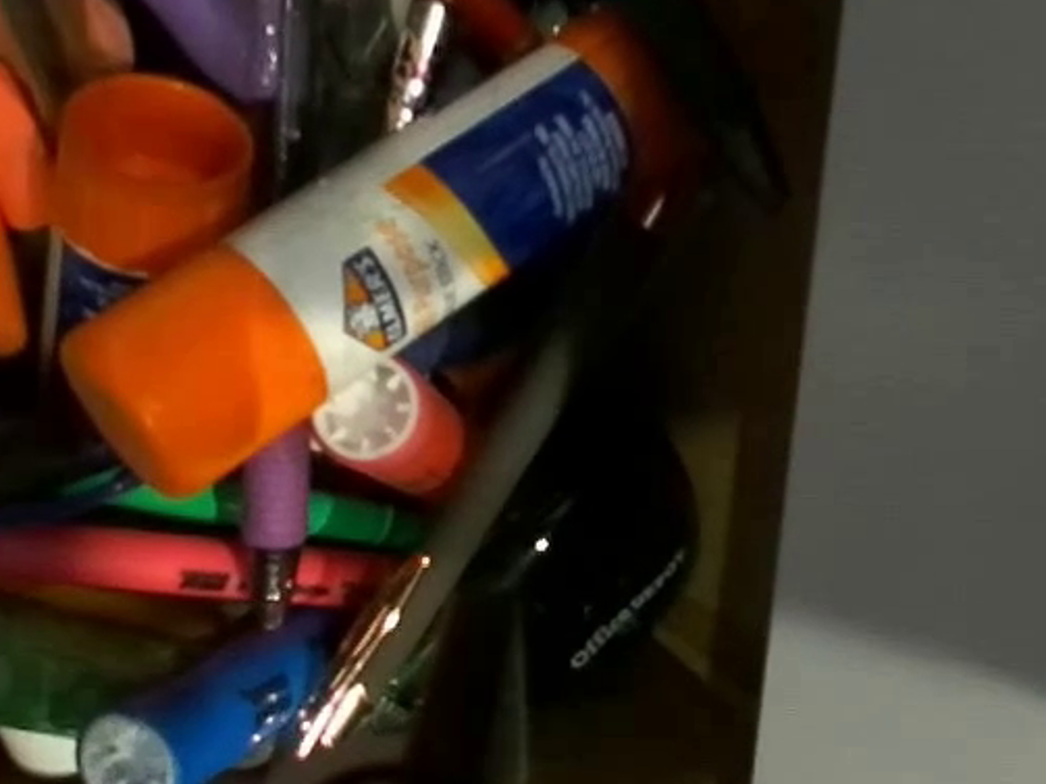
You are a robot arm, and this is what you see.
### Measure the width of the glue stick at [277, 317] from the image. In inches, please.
I'd estimate 1.0 in.

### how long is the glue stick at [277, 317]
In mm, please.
I'd guess 98 mm.

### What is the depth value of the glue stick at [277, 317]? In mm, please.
Looks like 207 mm.

